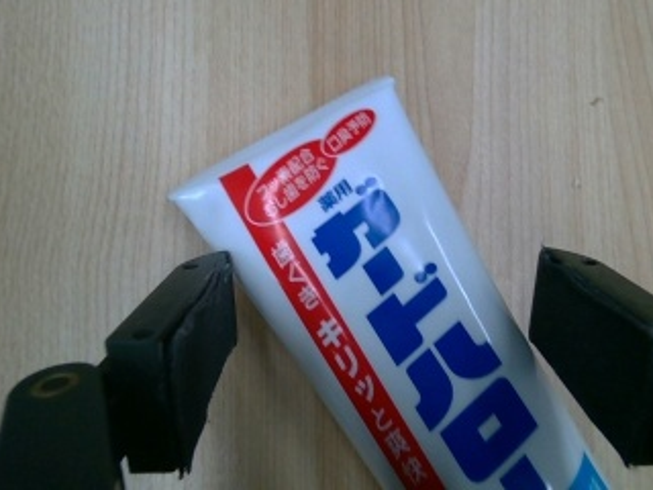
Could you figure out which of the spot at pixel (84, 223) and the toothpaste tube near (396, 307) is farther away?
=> the spot at pixel (84, 223)
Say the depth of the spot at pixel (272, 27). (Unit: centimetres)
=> approximately 12.1 centimetres
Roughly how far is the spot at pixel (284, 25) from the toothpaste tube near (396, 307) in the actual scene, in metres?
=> approximately 0.084 metres
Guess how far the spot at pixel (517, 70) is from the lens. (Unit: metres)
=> approximately 0.127 metres
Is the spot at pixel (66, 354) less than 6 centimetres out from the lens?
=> nope
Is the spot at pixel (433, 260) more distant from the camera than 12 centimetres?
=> nope
